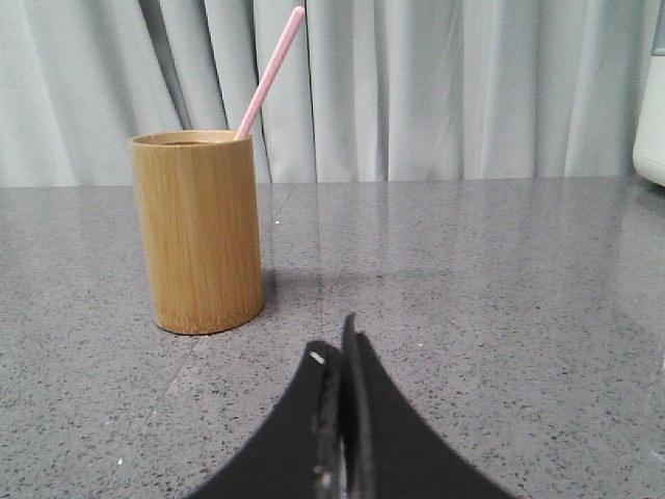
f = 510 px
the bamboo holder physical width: 8 centimetres
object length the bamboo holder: 15 centimetres
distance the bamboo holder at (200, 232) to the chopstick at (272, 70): 12 centimetres
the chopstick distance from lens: 34 centimetres
